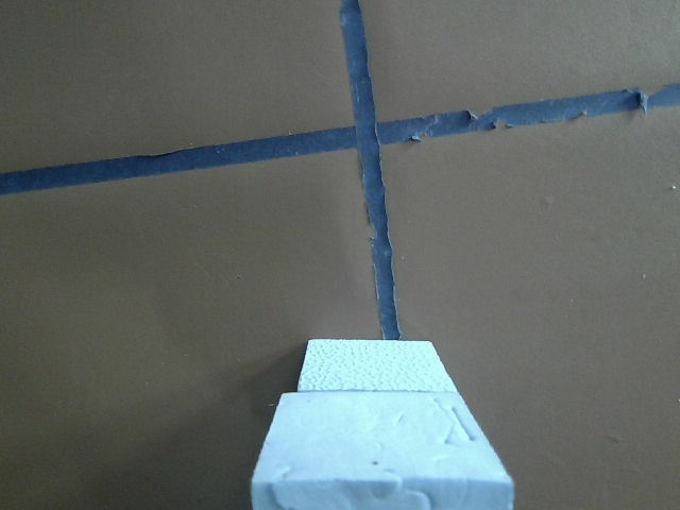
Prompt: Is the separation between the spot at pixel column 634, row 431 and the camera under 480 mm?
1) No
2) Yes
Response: 2

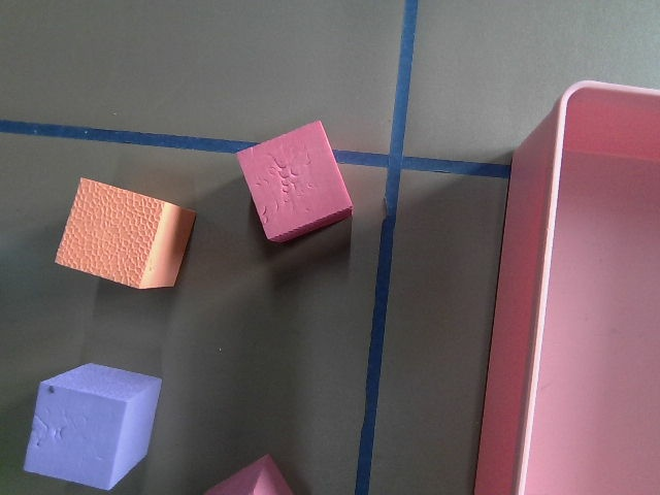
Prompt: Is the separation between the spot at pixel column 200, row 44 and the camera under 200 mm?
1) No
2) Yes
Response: 1

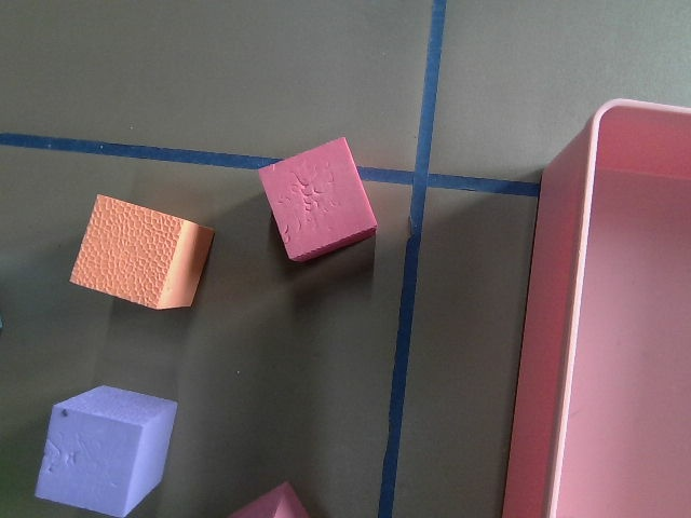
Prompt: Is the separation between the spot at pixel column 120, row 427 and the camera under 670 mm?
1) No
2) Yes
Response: 2

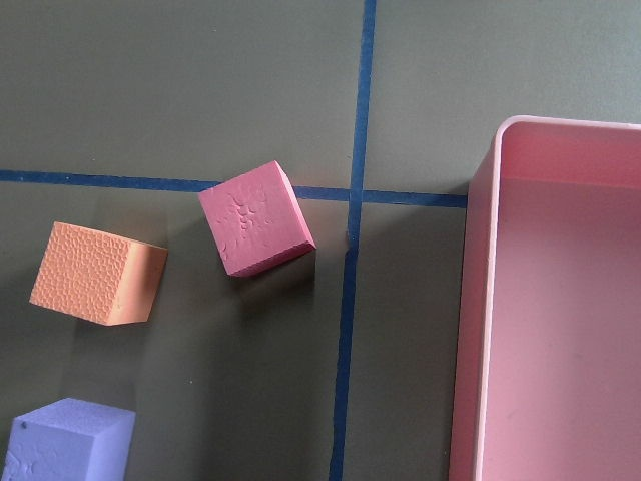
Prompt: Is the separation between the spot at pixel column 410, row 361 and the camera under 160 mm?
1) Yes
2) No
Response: 2

